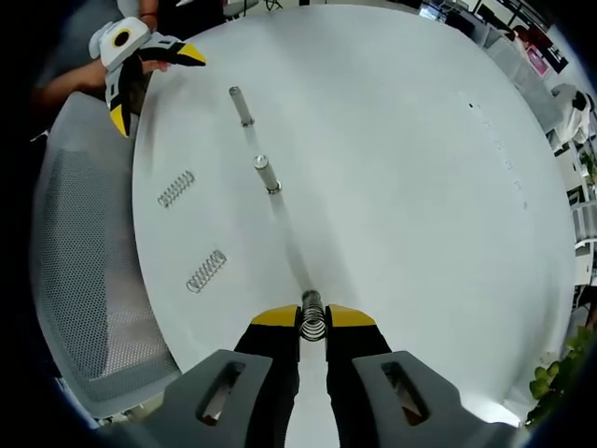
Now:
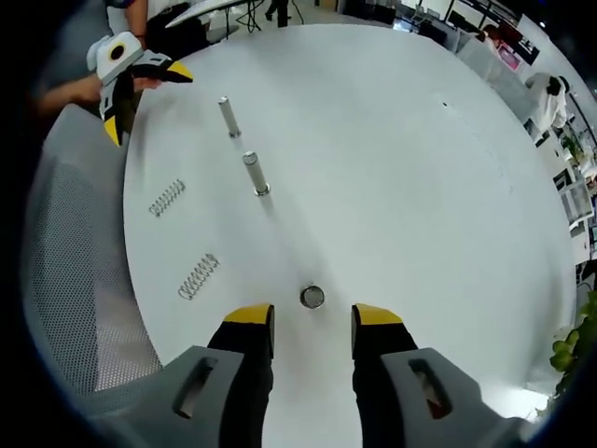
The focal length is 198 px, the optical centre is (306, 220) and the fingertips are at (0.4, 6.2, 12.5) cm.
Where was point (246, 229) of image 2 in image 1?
[255, 227]
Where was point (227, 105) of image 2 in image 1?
[239, 95]
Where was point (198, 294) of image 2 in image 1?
[205, 288]
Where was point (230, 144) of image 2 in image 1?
[242, 134]
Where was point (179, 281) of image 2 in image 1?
[187, 274]
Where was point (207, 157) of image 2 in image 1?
[217, 147]
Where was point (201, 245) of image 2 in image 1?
[208, 239]
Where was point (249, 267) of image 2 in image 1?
[256, 266]
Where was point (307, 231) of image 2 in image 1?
[315, 234]
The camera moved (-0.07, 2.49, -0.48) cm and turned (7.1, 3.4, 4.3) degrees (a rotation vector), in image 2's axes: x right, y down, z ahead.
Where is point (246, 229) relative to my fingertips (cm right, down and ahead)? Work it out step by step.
Match in image 1: (255, 227)
Lens distortion: small
Without the rotation = (255, 227) rotated by (-7.1, -3.4, -4.3) degrees = (243, 257)
Parallax in y = 257 − 229 = 28 px
Pixels from centre = 257 − 220 = 37 px
Depth = (focal length × move down − pixels from centre × move ahead) ÷ parallax = (198 × 2.49 − 37 × (-0.48)) ÷ 28 = (493.02 − (-17.76)) ÷ 28 = 510.78 ÷ 28 = 18.2 cm
Right of the camera = (x − centre x) × depth ÷ focal length = (246 − 306) × 18.2 ÷ 198 = -5.5 cm
Down from the camera = (y − centre y) × depth ÷ focal length = (229 − 220) × 18.2 ÷ 198 = 0.8 cm
From the fingertips = (right, down, depth) − fingertips = (-5.5, 0.8, 18.2) − (0.4, 6.2, 12.5) = (-5.9, -5.4, 5.7) cm
Between the fingers? no
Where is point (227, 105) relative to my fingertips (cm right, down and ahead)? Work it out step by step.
Match in image 1: (239, 95)
Lens distortion: significant, but it mostly cancels in the depth
Without the rotation = (239, 95) rotated by (-7.1, -3.4, -4.3) degrees = (223, 130)
Parallax in y = 130 − 105 = 25 px
Pixels from centre = 130 − 220 = -90 px
Depth = (focal length × move down − pixels from centre × move ahead) ÷ parallax = (198 × 2.49 − (-90) × (-0.48)) ÷ 25 = (493.02 − 43.2) ÷ 25 = 449.82 ÷ 25 = 18.0 cm
Right of the camera ≈ -8.8 cm
Down from the camera ≈ -12.9 cm
From the fingertips = (right, down, depth) − fingertips = (-8.8, -12.9, 18.0) − (0.4, 6.2, 12.5) = (-9.2, -19.1, 5.5) cm
Between the fingers? no
